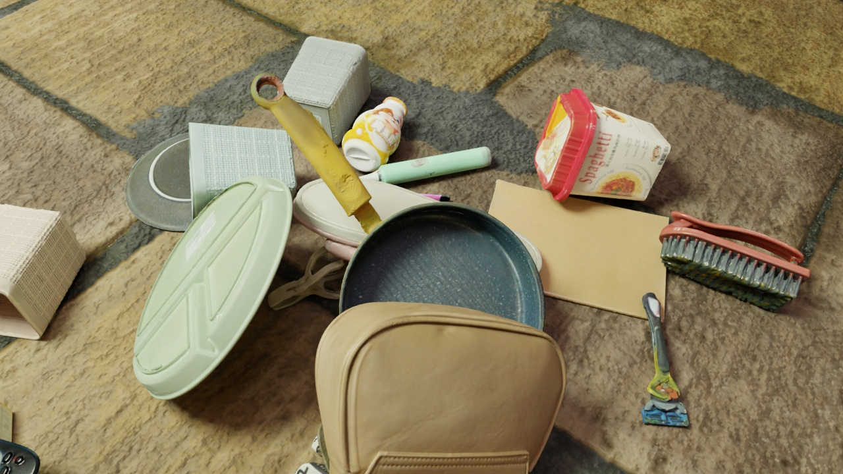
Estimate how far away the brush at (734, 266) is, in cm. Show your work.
Edges: (662, 230), (800, 285)
Real span parallel to the image plane ≈ 16.2 cm
Span in the image = √((800 − 662)² + (285 − 230)²) = 149 px
Focal length ≈ 600 px
Depth = focal length × real span ÷ span in the image = 600 × 16.2 ÷ 149 = 65.2 cm
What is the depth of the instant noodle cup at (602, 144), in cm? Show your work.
Edges: (543, 129), (654, 183)
Real span parallel to the image plane ≈ 14.7 cm
Span in the image = √((654 − 543)² + (183 − 129)²) = 123 px
Depth = focal length × real span ÷ span in the image = 600 × 14.7 ÷ 123 = 71.7 cm
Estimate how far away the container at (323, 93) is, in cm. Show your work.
Edges: (357, 44), (313, 115)
Real span parallel to the image plane ≈ 11.2 cm
Span in the image = √((357 − 313)² + (115 − 44)²) = 84 px
Depth = focal length × real span ÷ span in the image = 600 × 11.2 ÷ 84 = 80.0 cm
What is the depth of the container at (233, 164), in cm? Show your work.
Edges: (189, 169), (294, 169)
Real span parallel to the image plane ≈ 12.1 cm
Span in the image = 294 − 189 = 105 px
Depth = focal length × real span ÷ span in the image = 600 × 12.1 ÷ 105 = 69.1 cm
